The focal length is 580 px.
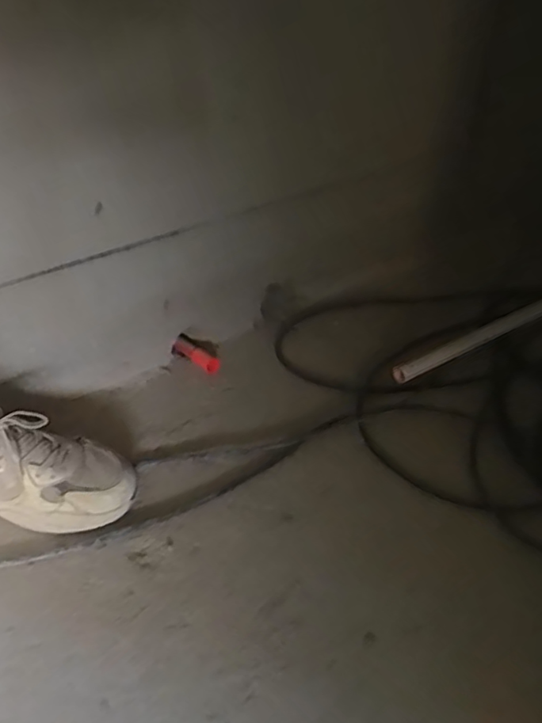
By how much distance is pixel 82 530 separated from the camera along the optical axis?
64.5cm

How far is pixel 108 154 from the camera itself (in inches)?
28.21

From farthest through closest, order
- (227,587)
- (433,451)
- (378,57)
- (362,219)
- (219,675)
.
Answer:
(362,219), (378,57), (433,451), (227,587), (219,675)

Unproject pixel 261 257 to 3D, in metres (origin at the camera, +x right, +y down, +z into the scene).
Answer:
(-0.016, -0.164, 0.922)

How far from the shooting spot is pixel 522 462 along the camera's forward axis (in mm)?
711

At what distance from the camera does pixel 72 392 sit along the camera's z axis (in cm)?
80.5

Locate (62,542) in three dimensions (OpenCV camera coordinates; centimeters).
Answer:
(-22.9, 19.9, 63.7)

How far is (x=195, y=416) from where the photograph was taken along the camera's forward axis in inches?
31.17

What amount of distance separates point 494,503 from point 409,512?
0.325 ft

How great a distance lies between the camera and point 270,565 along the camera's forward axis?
0.623 meters

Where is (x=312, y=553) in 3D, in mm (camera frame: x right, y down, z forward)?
(45, 210, 640)

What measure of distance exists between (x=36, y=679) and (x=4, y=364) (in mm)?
361

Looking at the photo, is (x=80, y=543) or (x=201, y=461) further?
(x=201, y=461)

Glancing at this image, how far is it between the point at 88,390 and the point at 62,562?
276 mm

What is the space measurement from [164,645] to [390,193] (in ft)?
2.630

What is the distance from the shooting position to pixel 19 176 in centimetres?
63.1

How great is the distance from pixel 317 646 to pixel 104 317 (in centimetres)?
49.0

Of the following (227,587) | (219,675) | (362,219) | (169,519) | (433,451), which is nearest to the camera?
(219,675)

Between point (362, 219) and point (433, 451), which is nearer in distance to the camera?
point (433, 451)

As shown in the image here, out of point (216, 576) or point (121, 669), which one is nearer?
point (121, 669)

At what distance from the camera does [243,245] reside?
34.04 inches

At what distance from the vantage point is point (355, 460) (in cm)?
75.0

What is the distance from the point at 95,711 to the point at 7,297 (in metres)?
0.452
